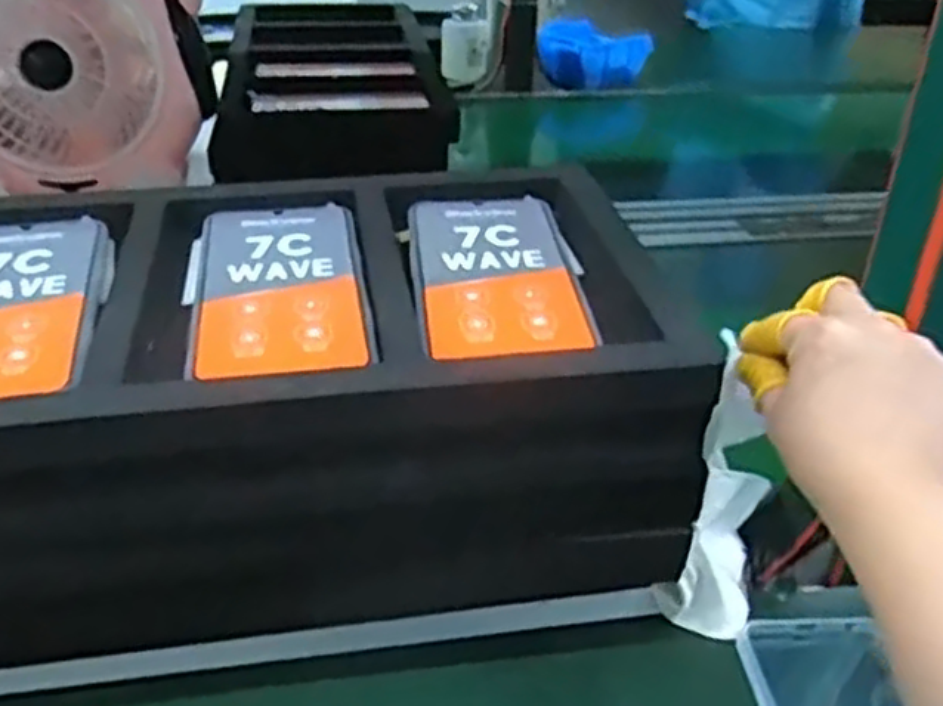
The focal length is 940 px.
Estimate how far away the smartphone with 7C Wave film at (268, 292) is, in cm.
44.7
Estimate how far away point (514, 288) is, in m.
0.460
